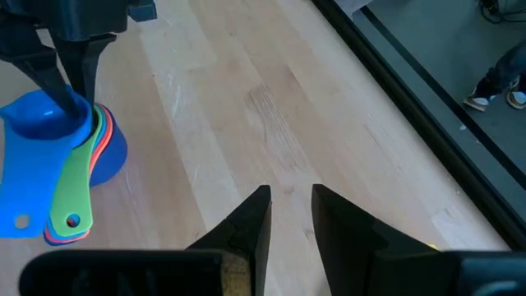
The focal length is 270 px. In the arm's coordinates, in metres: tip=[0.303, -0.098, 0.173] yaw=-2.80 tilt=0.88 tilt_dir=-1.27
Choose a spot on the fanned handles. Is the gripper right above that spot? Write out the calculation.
Fanned handles: at (46, 205)
Going straight down, the gripper lands at: (264, 257)
Error right in the image ≈ -0.174 m
Error up in the image ≈ 0.025 m
Image right, in the arm's axes = (cos(yaw), sin(yaw)) = (cos(-2.80), sin(-2.80)) = (-0.942, -0.335)
Image up, in the arm's axes = (-sin(yaw), cos(yaw)) = (0.335, -0.942)
Move = error right × image right + error up × image up = -0.174 × (-0.942, -0.335) + 0.025 × (0.335, -0.942) = (0.172, 0.035) m
New position = tip + move = (0.303, -0.098) + (0.172, 0.035) = (0.475, -0.063) m
Length of the move = √(0.172² + 0.035²) = 0.176 m
Lined up (within 0.02 m)? 0.176 ≥ 0.02, so no
